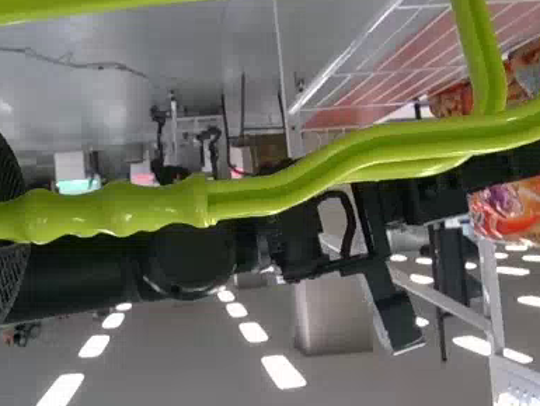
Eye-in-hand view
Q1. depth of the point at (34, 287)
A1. Estimated at 0.393 m.

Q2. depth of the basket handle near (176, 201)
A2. Estimated at 0.152 m.

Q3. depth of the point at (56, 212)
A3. Estimated at 0.140 m.

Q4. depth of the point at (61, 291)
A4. Estimated at 0.402 m.

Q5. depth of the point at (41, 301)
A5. Estimated at 0.398 m.

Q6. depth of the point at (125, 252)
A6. Estimated at 0.418 m.

